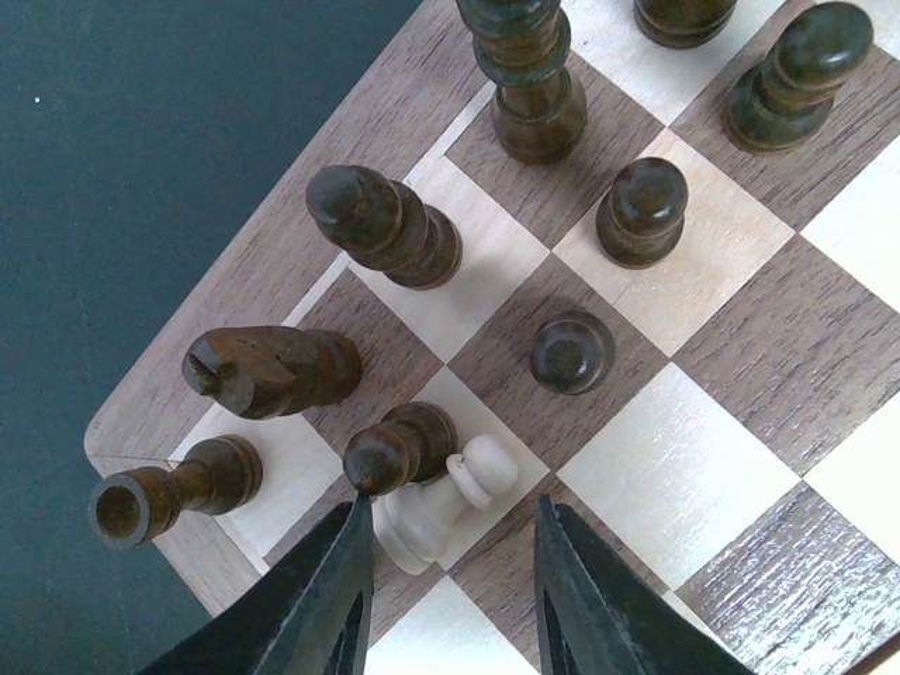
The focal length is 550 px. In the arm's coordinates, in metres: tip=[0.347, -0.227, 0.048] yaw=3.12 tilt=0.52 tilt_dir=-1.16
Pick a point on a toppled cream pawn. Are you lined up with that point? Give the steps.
Toppled cream pawn: pixel (422, 521)
Where the gripper would land: (465, 519)
Gap right in the image ~ -0.008 m
Gap up in the image ~ 0.000 m
Image right, in the arm's axes = (cos(yaw), sin(yaw)) = (cos(3.12), sin(3.12)) = (-1.000, 0.022)
Image up, in the arm's axes = (-sin(yaw), cos(yaw)) = (-0.022, -1.000)
Move = gap right * image right + gap up * image up = -0.008 * (-1.000, 0.022) + 0.000 * (-0.022, -1.000) = (0.008, 0.000) m
Target = tip + move = (0.347, -0.227) + (0.008, 0.000) = (0.355, -0.227) m
Distance to move = sqrt(0.008**2 + 0.000**2) = 0.008 m
Lined up (within 0.02 m)? 0.008 < 0.02, so yes
